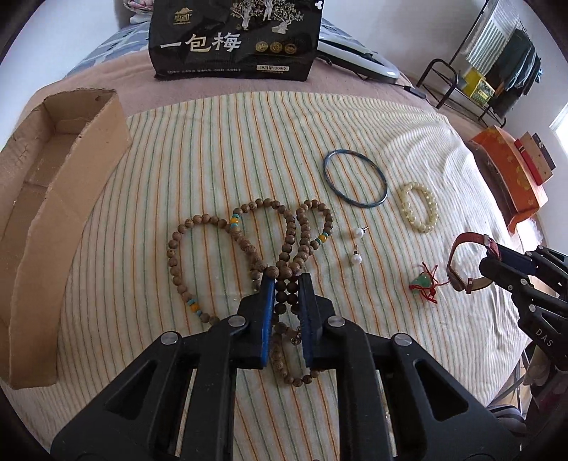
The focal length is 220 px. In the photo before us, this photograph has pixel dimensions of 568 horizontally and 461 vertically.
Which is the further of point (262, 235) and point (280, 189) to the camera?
point (280, 189)

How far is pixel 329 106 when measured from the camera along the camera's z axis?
250 mm

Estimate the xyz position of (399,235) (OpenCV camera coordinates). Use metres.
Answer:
(0.106, 0.010, 0.184)

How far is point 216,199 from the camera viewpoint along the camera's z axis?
0.162 m

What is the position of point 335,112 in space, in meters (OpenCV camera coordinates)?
(0.063, -0.138, 0.242)

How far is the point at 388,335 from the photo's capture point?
0.466 feet

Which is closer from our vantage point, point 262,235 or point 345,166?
point 262,235

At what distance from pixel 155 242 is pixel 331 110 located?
24.2cm

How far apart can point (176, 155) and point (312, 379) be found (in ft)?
0.686

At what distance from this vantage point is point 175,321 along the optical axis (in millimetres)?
118

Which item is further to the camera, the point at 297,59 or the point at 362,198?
the point at 297,59

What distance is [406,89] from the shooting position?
1.241ft

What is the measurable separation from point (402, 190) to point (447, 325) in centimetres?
15.1

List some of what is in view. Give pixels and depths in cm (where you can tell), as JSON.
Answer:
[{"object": "pearl earrings", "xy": [356, 259], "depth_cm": 16.0}, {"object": "striped cloth", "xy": [213, 142], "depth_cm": 18.6}, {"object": "cardboard box", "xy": [53, 199]}, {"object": "wooden bead necklace", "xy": [249, 245]}]

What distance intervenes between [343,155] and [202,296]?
0.184 meters

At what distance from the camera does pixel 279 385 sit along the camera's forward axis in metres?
0.114

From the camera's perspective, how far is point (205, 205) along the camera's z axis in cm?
15.7

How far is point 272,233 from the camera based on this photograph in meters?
0.159
